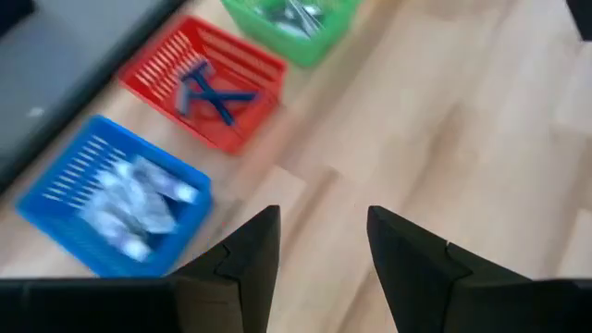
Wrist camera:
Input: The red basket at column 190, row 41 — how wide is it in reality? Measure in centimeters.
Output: approximately 15.3 centimeters
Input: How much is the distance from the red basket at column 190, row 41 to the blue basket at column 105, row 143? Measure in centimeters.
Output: approximately 15.1 centimeters
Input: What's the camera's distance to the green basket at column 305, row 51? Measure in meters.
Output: approximately 0.327 meters
